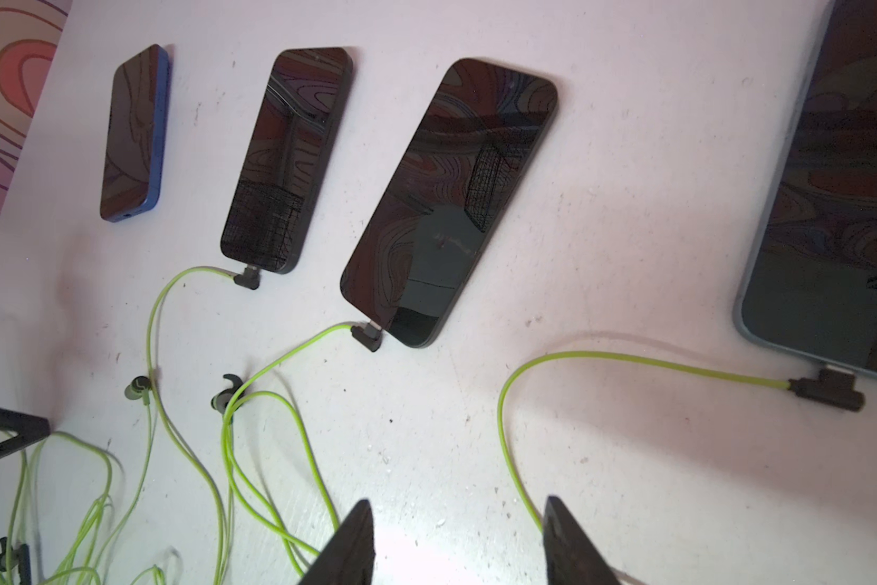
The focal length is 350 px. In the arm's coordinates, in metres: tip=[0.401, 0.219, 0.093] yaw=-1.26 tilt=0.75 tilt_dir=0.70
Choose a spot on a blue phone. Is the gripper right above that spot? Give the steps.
Blue phone: pixel (138, 111)
Going straight down, the gripper lands at: (518, 467)
Gap right in the image ≈ -0.339 m
Gap up in the image ≈ 0.266 m
Image right, in the arm's axes = (cos(yaw), sin(yaw)) = (cos(-1.26), sin(-1.26)) = (0.306, -0.952)
Image up, in the arm's axes = (-sin(yaw), cos(yaw)) = (0.952, 0.306)
Move = gap right * image right + gap up * image up = -0.339 * (0.306, -0.952) + 0.266 * (0.952, 0.306) = (0.149, 0.404) m
Target = tip + move = (0.401, 0.219) + (0.149, 0.404) = (0.550, 0.623) m
Length of the move = sqrt(0.149^2 + 0.404^2) = 0.431 m
Lined up (within 0.02 m)? 0.431 >= 0.02, so no
